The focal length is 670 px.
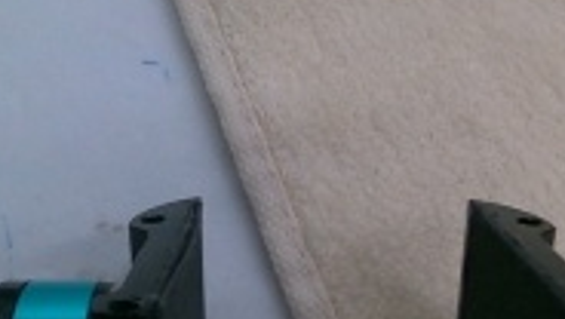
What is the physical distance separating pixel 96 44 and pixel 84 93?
0.47 inches

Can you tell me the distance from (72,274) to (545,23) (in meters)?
0.120

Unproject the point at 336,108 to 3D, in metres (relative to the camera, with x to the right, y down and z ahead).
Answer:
(0.011, -0.010, 0.135)

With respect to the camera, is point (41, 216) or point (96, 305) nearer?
point (96, 305)

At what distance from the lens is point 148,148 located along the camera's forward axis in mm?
122

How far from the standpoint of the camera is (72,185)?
0.379 ft

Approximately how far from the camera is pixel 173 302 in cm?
7.4

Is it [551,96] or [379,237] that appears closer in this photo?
[379,237]

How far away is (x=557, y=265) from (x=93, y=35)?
0.315ft

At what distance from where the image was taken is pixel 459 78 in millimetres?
145

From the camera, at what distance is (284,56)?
139 millimetres

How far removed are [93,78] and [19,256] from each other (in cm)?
3.8

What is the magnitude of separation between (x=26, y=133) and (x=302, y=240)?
53 mm

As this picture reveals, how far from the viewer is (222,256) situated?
0.374 feet

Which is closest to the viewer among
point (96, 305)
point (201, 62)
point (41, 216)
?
point (96, 305)

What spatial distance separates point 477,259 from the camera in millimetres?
92

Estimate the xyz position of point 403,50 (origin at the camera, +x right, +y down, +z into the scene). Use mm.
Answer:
(26, -23, 146)

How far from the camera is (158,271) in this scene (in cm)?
7.4

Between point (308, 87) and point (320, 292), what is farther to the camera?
point (308, 87)

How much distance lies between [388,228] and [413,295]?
1.3 cm

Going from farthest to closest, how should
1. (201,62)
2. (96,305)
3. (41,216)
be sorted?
1. (201,62)
2. (41,216)
3. (96,305)

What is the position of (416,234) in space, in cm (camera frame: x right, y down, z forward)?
(2.5, 1.4, 12.3)

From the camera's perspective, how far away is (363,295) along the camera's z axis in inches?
4.52
